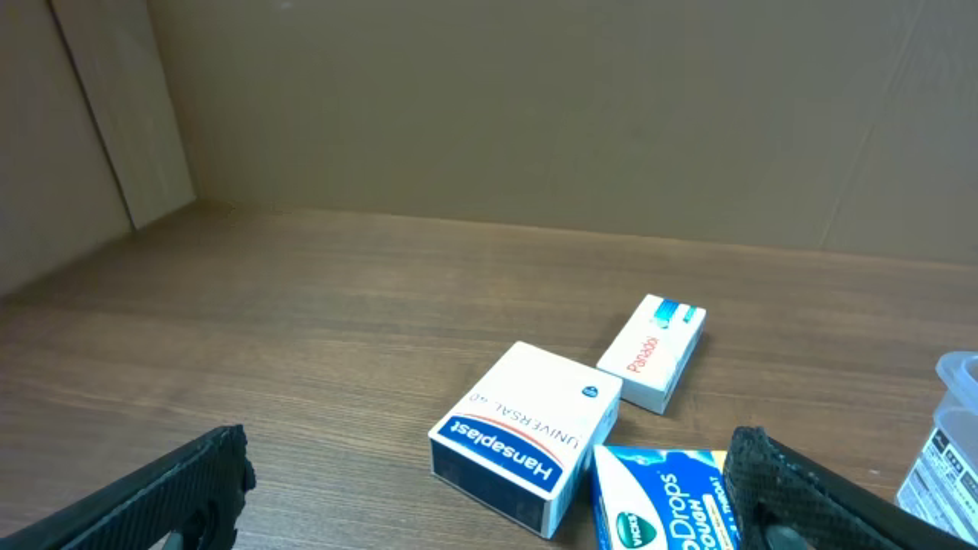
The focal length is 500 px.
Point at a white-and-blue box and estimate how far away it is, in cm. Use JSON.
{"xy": [514, 437], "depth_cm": 27.7}
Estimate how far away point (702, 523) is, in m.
0.241
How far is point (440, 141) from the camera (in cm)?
59.0
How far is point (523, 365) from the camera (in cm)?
33.4
